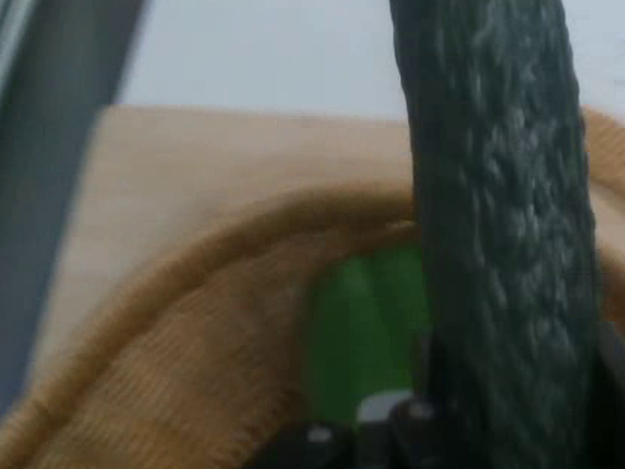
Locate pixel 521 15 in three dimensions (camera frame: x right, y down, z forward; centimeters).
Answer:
(3.4, -3.6, 14.7)

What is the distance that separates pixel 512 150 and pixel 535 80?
1.3 centimetres

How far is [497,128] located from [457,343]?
0.035 metres

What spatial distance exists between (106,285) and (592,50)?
0.836 feet

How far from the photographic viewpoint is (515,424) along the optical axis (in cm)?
14.3

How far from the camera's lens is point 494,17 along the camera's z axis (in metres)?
0.145

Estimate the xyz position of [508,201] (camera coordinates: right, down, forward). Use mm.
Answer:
(31, -5, 144)

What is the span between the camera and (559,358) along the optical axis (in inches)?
5.75

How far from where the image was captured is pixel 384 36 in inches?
18.02

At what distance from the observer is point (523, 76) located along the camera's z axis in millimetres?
146

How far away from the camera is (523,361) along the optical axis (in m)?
0.144

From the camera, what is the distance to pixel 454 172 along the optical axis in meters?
0.146

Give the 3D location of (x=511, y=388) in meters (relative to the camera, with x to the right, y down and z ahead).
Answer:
(0.031, 0.024, 0.143)

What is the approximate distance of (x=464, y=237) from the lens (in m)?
0.145

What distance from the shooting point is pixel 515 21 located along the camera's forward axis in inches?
5.77
